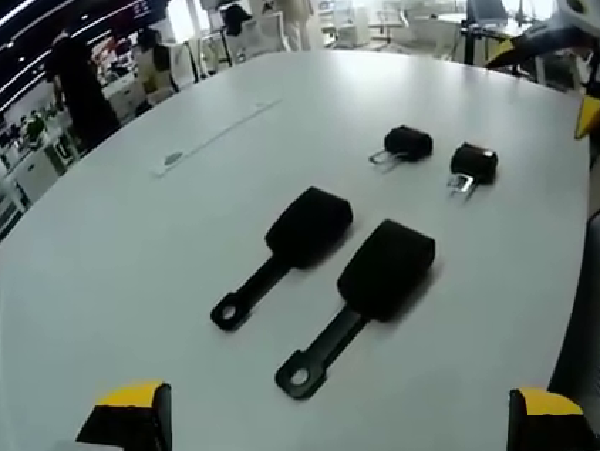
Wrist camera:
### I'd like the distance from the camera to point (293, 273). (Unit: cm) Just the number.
25.3

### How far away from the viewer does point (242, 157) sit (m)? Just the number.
0.421

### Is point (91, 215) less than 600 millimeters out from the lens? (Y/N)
Y.

